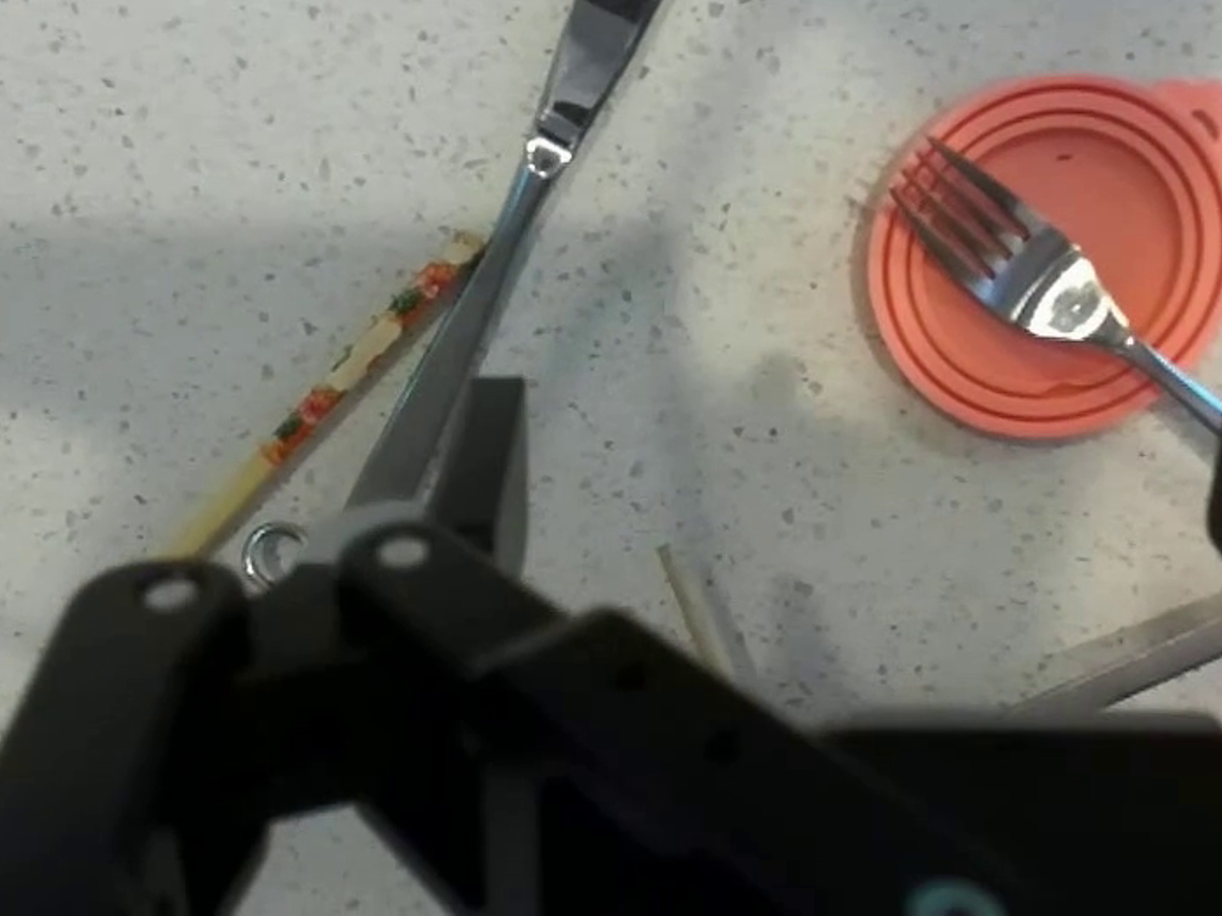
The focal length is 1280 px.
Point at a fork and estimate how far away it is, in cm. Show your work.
Location: (1011, 257)
Edges: (1034, 334), (1090, 265)
Span in pixels = √((1090 − 1034)² + (334 − 265)²) = 89 px
Actual span ≈ 2.2 cm
Distance from the camera = focal length × actual span / span in pixels = 1280 × 2.2 / 89 = 31.6 cm
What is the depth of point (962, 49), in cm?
31.0
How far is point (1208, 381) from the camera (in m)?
0.33
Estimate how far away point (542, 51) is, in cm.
30.9
